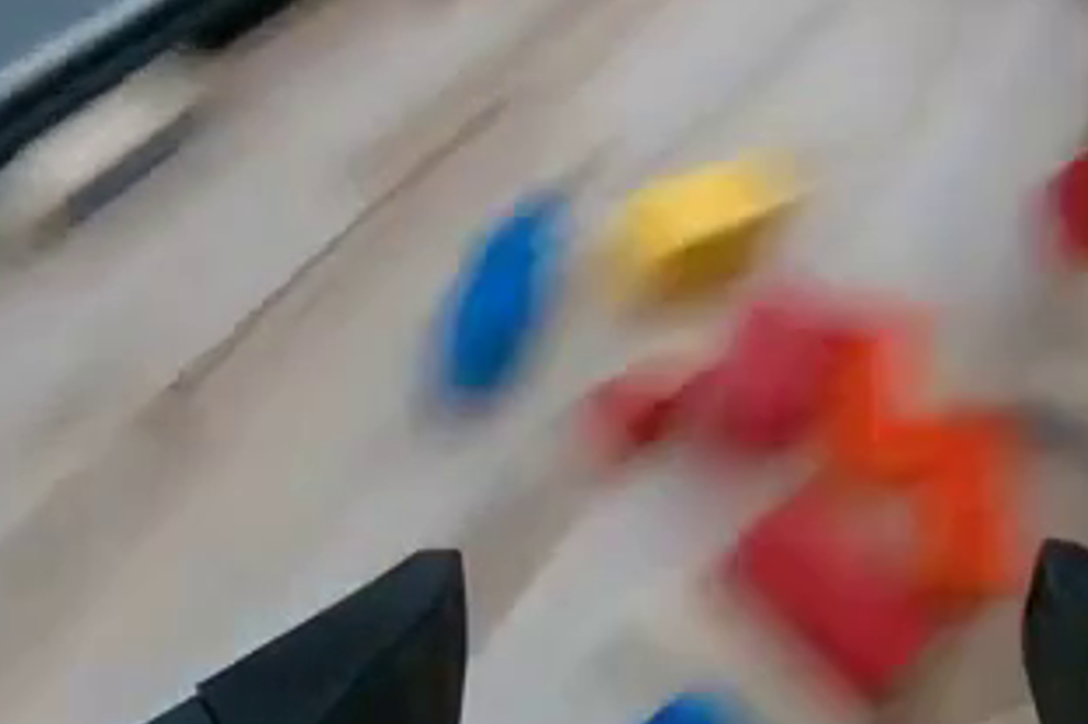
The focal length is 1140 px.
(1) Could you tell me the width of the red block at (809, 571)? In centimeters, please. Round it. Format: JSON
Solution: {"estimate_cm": 4}
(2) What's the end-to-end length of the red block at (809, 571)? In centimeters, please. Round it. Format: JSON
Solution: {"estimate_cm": 6}
